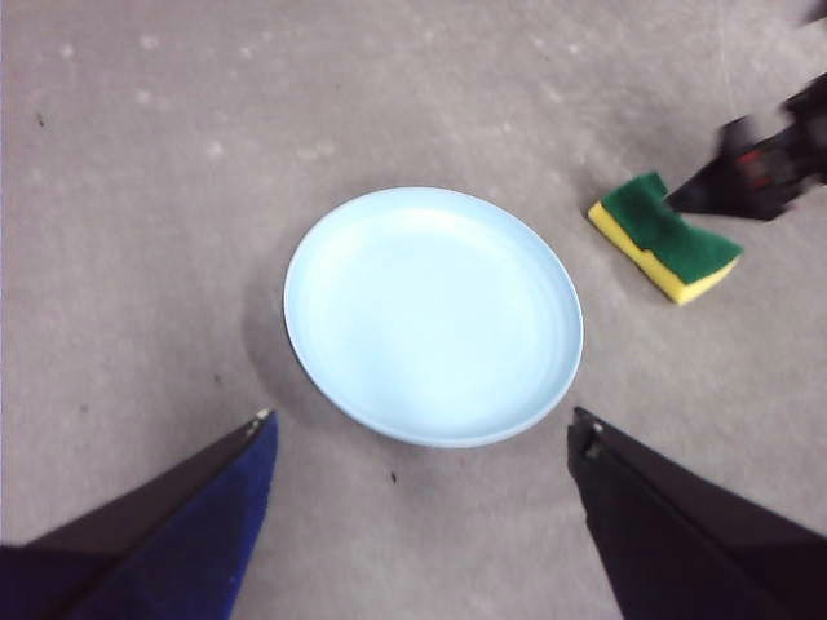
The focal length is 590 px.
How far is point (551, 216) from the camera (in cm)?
49.0
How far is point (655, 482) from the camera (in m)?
0.095
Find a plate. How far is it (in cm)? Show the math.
Location: (433, 314)
Opposite edges: (284, 317), (582, 317)
Size in the image = 582 − 284 = 298 px
Real size ≈ 20.1 cm
Depth = focal length × real size / size in the image = 590 × 20.1 / 298 = 39.8 cm
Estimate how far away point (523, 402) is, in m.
0.375
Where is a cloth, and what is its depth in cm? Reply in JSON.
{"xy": [664, 238], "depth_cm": 45.2}
